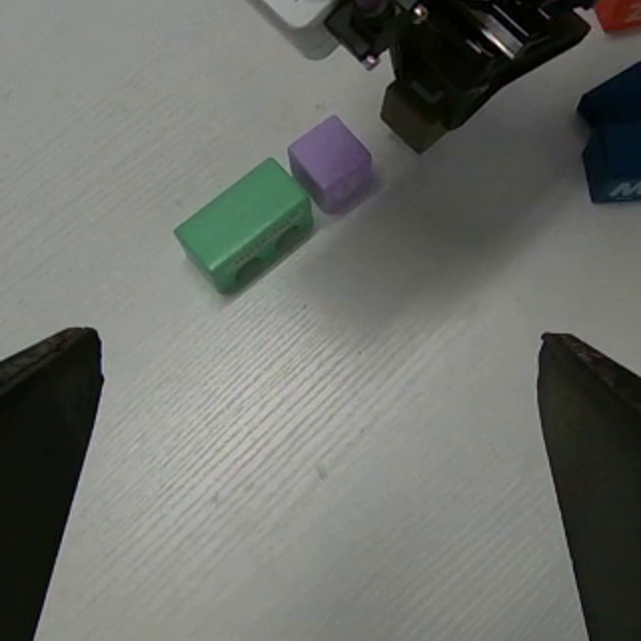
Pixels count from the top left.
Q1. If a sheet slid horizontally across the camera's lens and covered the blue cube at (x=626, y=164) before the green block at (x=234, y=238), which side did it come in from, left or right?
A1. right

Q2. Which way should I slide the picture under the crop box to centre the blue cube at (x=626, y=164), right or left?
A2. left

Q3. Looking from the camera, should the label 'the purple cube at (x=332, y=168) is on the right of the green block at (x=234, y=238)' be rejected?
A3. no

